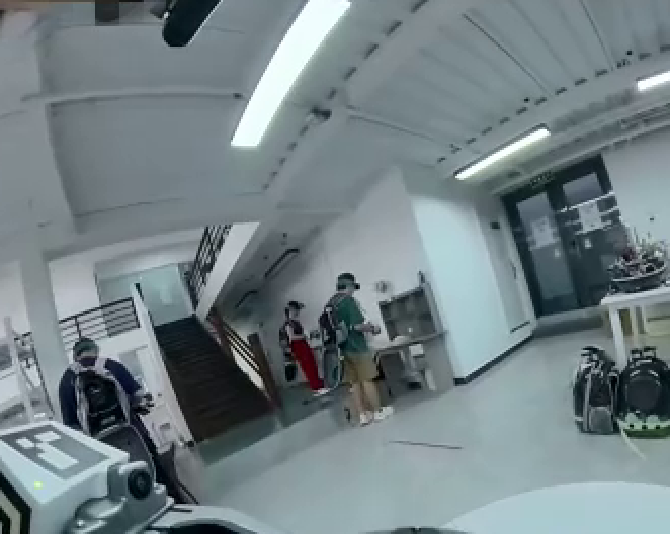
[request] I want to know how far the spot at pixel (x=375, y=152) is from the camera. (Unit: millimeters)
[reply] 3544mm
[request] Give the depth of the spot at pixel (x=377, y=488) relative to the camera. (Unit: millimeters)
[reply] 1571mm
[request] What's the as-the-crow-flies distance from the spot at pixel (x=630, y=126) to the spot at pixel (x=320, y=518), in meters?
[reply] 5.503m
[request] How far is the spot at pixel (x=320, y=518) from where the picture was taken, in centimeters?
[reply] 145.4cm
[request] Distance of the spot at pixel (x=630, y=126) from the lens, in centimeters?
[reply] 300.7cm
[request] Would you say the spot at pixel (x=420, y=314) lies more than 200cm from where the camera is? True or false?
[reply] true
